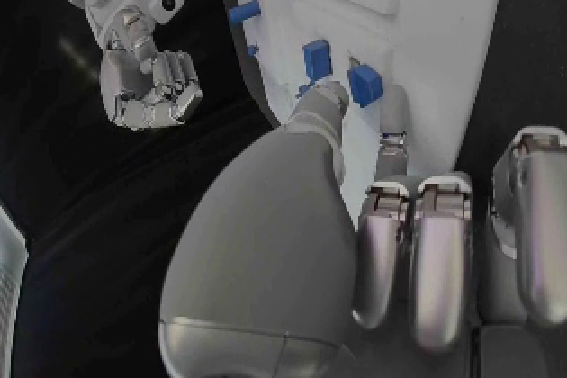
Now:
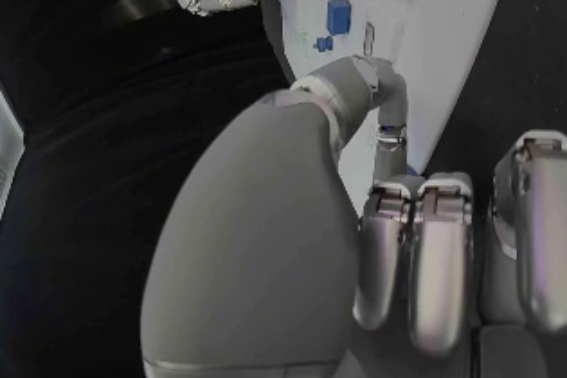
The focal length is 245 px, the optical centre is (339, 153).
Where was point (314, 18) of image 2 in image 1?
[292, 67]
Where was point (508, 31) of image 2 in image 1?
[518, 24]
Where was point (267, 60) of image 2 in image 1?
[254, 117]
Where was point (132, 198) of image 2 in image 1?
[141, 288]
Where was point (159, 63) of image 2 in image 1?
[148, 146]
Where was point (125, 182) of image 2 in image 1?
[132, 273]
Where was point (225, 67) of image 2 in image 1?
[214, 135]
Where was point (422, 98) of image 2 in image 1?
[427, 126]
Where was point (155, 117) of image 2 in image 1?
[152, 201]
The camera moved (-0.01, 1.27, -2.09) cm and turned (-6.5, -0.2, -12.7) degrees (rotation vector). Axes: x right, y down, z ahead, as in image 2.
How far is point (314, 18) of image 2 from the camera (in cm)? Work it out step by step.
Match in image 1: (292, 67)
Lens distortion: too large to triangulate
Depth by eye ≈ 26.7 cm
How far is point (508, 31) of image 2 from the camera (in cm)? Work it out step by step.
Match in image 1: (518, 24)
Lens distortion: too large to triangulate
Depth by eye ≈ 9.1 cm
